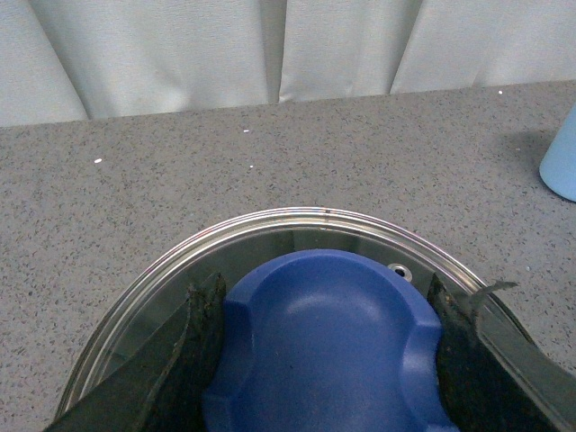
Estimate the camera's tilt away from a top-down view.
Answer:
40°
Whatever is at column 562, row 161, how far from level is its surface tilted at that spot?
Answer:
88°
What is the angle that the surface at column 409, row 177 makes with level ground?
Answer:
0°
